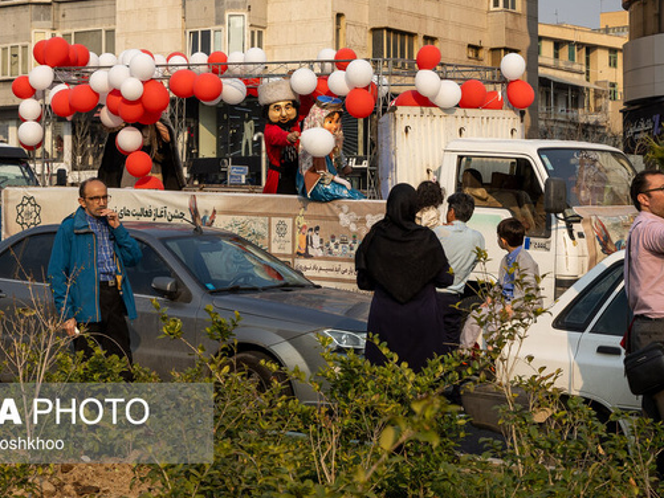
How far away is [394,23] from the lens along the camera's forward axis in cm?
4715

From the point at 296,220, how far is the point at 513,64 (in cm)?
540

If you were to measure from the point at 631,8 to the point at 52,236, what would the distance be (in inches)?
1467

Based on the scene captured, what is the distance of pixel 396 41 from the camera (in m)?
47.8

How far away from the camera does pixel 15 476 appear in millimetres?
5059

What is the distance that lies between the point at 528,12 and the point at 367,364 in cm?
4977

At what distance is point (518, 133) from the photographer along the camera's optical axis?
15000 millimetres

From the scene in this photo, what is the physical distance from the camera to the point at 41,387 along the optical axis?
6331mm

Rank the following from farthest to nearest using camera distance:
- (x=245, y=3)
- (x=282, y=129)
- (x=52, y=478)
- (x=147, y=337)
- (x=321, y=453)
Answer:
(x=245, y=3) → (x=282, y=129) → (x=147, y=337) → (x=52, y=478) → (x=321, y=453)

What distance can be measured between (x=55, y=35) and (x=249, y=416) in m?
46.7

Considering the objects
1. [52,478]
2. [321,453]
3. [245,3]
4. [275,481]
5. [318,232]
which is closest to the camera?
[275,481]

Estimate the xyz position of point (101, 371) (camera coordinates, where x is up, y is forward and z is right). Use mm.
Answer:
(-685, 6815, -1288)

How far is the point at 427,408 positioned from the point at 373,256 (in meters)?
4.39

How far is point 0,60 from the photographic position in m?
50.3

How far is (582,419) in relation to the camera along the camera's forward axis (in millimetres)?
5369

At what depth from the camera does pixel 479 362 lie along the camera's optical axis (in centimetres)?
587

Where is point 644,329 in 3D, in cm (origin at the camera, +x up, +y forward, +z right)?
(-40, 597, 155)

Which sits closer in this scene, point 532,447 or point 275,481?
point 275,481

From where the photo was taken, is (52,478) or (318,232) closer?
(52,478)

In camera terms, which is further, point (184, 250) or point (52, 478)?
point (184, 250)

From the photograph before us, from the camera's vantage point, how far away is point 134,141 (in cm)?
1782

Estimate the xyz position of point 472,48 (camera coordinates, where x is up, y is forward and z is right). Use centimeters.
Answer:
(868, 5230, 607)

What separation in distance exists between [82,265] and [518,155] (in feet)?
19.2
